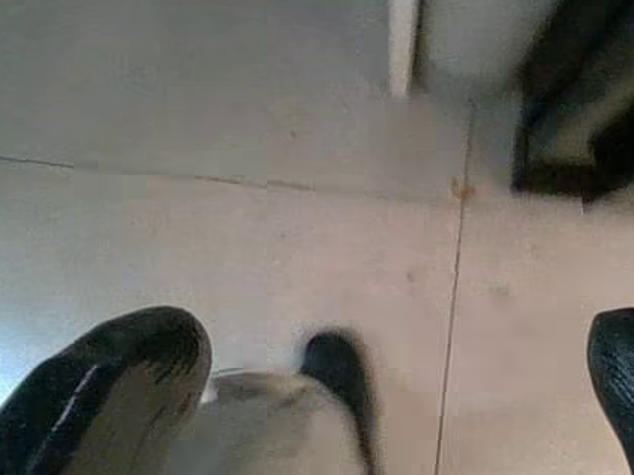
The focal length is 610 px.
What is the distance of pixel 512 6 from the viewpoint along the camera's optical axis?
17.96 inches

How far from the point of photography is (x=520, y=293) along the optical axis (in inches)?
24.50

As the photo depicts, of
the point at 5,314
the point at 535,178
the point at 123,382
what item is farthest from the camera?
the point at 5,314

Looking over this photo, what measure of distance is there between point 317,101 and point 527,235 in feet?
0.876

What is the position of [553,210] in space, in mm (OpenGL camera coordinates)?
(249, 29, -626)

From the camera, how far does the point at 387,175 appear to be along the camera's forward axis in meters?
0.652

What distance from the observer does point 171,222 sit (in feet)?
2.224

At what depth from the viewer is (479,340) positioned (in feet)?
2.043

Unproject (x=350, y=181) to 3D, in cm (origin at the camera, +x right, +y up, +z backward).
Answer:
(3.7, 5.9, -65.7)

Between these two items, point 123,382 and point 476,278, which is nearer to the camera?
point 123,382

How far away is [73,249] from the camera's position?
27.19 inches

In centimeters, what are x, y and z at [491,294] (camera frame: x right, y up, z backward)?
(18.3, -6.0, -62.6)

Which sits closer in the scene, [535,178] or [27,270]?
[535,178]

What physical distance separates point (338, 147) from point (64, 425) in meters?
0.610

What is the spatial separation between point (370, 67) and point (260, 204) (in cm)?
19.0

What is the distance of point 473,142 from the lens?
644mm

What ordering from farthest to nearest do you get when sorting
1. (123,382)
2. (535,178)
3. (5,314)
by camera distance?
(5,314) > (535,178) > (123,382)

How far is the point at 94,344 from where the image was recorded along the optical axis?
81mm

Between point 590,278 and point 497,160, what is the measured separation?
158mm

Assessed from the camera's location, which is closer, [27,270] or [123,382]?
[123,382]

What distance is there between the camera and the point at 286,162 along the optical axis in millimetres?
668

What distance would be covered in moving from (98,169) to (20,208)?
99 mm

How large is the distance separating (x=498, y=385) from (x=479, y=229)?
6.46 inches
